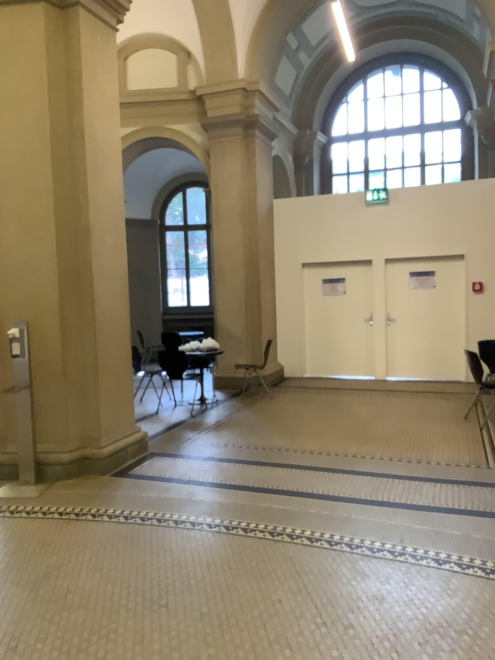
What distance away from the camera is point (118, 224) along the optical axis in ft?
16.3

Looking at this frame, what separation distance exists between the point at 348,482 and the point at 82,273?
9.24ft

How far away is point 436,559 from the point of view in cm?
308

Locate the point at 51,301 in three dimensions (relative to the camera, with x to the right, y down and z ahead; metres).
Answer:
(-1.64, -0.22, 4.62)

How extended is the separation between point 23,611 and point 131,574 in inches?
21.9

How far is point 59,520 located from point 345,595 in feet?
6.66

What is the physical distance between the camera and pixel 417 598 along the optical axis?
2.72m

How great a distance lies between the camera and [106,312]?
16.0ft

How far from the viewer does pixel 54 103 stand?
4.62m

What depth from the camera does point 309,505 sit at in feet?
12.9

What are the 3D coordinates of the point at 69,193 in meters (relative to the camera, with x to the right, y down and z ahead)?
(-1.52, -1.14, 4.70)

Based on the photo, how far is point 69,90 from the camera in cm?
467

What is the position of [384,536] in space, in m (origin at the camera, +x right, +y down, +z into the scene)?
(0.83, 1.28, 3.40)

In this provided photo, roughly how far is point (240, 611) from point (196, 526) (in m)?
1.03

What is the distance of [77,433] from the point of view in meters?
4.80

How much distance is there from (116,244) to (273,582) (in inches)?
126

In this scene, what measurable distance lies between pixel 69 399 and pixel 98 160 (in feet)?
6.89

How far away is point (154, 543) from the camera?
11.1 feet
